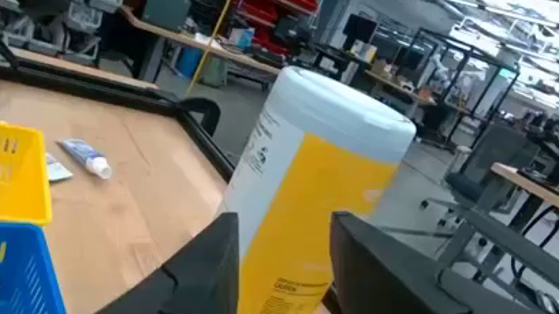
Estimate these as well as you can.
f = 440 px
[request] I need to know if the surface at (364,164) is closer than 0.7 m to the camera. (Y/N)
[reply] Y
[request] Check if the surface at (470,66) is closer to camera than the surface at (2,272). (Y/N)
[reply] N
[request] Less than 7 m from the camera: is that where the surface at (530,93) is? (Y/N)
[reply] Y
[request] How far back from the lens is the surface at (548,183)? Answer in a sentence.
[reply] The surface at (548,183) sits about 2.52 m away.
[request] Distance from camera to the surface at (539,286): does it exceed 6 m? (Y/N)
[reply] N
